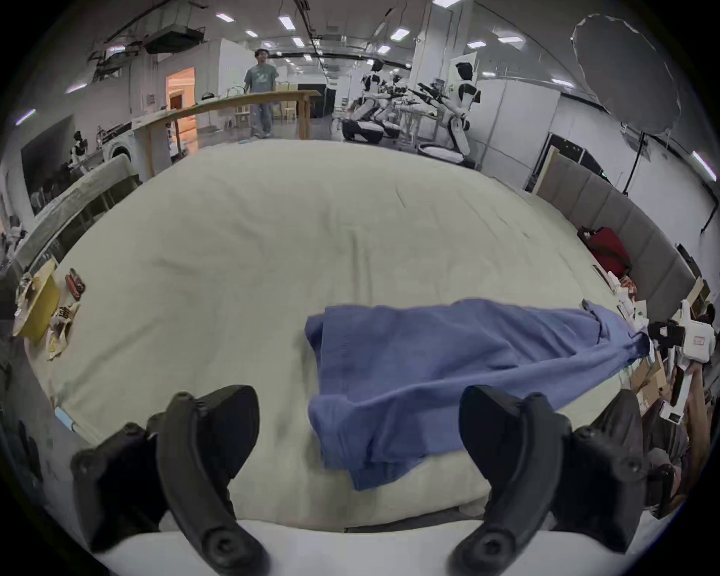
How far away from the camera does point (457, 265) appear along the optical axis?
294 mm

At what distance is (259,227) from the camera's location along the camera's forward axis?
29.8cm

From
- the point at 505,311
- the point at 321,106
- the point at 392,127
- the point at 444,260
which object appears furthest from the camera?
the point at 321,106

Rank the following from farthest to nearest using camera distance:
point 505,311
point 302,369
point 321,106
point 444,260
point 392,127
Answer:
point 321,106
point 392,127
point 444,260
point 505,311
point 302,369

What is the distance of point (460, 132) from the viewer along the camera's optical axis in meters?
1.901

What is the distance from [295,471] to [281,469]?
0.034 feet

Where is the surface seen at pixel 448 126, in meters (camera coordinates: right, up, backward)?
(1.039, 1.902, -1.923)

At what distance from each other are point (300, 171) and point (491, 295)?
1.702 feet

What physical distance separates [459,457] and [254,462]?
160 mm

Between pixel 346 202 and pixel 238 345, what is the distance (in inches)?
12.29

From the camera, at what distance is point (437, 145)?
214.7cm

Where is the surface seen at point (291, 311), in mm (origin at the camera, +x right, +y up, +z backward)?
(-68, -24, -205)

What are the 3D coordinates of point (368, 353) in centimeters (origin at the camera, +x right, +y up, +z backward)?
(0.7, -5.4, -17.2)

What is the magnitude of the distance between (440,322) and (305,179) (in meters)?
0.435

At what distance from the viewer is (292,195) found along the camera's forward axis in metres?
0.384

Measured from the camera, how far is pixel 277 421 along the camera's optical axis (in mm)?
136

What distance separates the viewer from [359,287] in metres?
0.239

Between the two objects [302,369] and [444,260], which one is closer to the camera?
[302,369]

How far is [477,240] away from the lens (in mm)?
361

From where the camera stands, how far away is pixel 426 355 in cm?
17.7

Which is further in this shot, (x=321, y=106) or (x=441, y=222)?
(x=321, y=106)

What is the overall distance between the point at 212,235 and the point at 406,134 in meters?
4.652

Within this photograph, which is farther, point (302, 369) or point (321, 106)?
point (321, 106)
